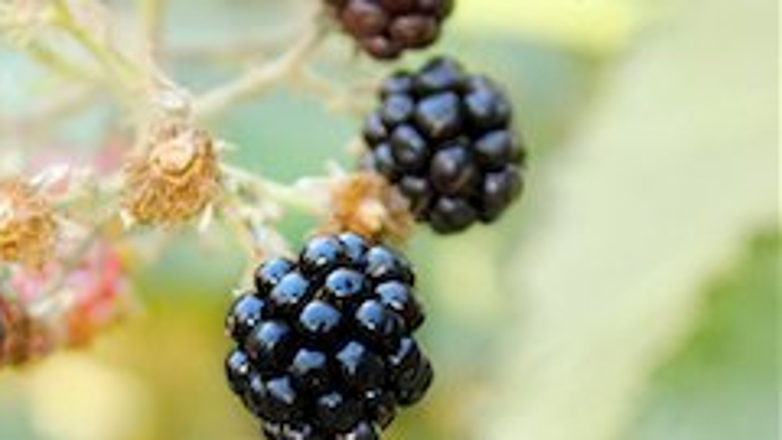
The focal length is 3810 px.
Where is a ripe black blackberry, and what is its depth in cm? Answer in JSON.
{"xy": [330, 347], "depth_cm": 31.1}
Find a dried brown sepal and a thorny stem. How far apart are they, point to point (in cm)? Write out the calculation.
Dried brown sepal: at (171, 177), depth: about 32.0 cm
Thorny stem: at (265, 73), depth: about 36.0 cm
Offset across the image: about 1.4 cm
Depth offset = 36.0 - 32.0 = 4.0 cm
Distance = sqrt(offset across the image^2 + depth offset^2) = sqrt(1.4^2 + 4.0^2) = 4.2 cm
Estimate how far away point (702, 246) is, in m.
0.333
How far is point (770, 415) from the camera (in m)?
0.316
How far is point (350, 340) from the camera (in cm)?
31.3
